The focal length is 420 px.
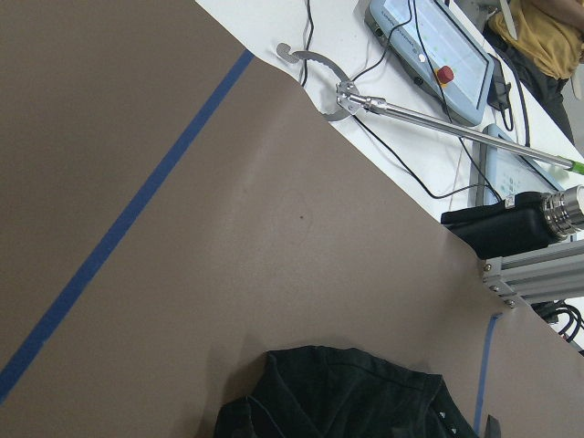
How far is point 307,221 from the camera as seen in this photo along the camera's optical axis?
15.12 inches

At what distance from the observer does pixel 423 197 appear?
0.676 metres

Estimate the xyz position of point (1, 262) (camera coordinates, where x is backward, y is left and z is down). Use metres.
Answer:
(-0.244, 0.168, 0.024)

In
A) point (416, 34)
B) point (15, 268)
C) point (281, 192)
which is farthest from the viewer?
point (416, 34)

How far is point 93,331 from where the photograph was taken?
26.1 centimetres

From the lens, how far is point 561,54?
5.034ft

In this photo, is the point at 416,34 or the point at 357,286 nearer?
the point at 357,286

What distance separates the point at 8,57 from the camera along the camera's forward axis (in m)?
0.278

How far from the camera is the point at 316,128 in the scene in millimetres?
425

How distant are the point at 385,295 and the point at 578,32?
5.388 ft

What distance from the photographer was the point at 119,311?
273 millimetres

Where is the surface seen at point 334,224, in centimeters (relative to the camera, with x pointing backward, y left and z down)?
(-40.3, -4.0, 0.2)

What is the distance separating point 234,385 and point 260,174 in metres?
0.171

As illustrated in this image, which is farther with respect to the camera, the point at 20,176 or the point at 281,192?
the point at 281,192

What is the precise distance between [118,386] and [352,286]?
0.215 metres

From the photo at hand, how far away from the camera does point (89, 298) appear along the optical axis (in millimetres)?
265

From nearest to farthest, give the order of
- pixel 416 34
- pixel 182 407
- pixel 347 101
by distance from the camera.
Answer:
pixel 182 407, pixel 347 101, pixel 416 34

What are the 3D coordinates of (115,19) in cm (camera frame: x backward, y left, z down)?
(-33.1, 13.8, -15.8)

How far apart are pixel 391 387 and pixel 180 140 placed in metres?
0.282

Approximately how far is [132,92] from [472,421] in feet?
1.465

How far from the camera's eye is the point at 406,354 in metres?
0.409
